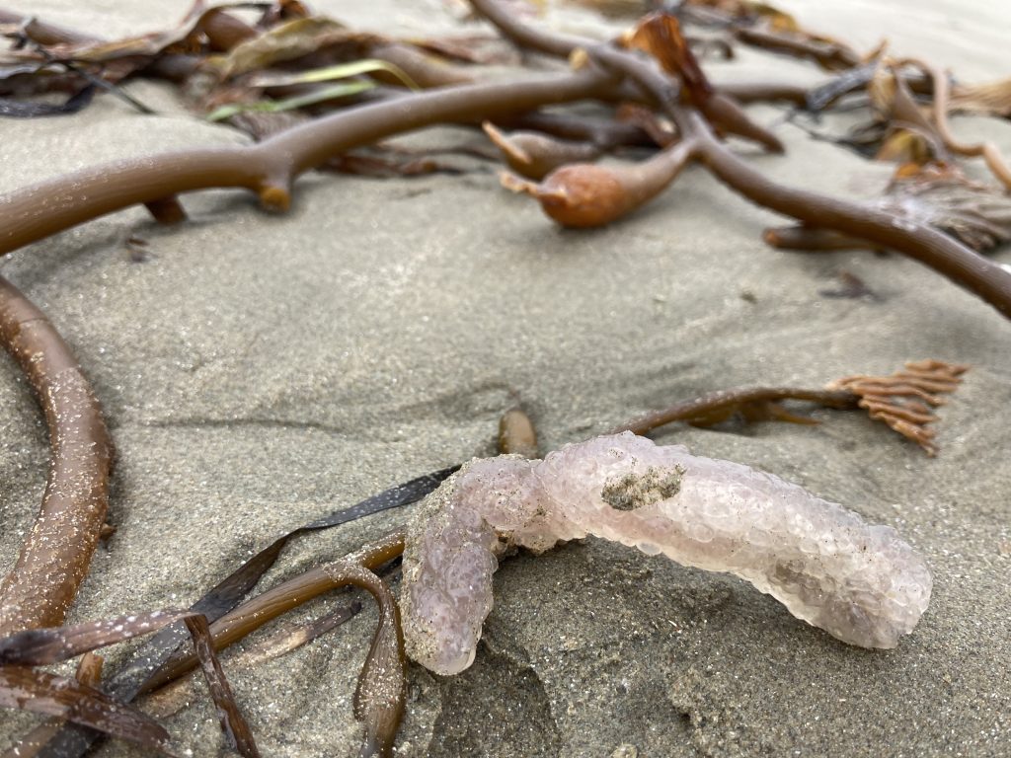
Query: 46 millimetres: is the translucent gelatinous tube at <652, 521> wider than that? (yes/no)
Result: no
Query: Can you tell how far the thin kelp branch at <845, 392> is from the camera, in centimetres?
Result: 25.8
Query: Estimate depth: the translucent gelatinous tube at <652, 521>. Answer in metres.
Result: 0.183
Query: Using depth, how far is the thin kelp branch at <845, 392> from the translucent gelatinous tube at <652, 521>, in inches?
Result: 4.1
